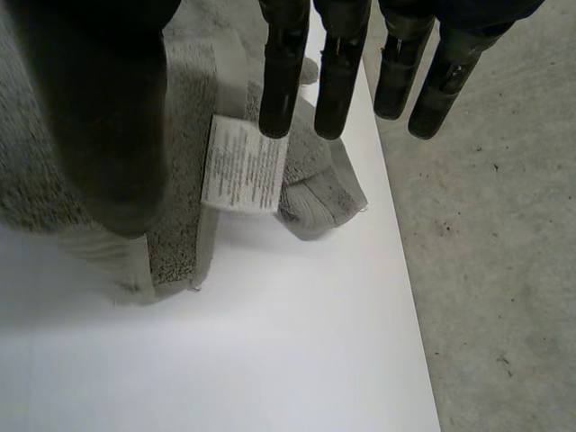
pixel 391,290 range from camera ... 51.6 cm
foreground pick, pixel 497,392 vs pixel 465,96 ... Pixel 497,392
depth at pixel 394,198 ... 63.1 cm
viewer distance to pixel 409,368 ... 49.3 cm
true distance pixel 475,326 to pixel 497,392 ... 9.1 cm
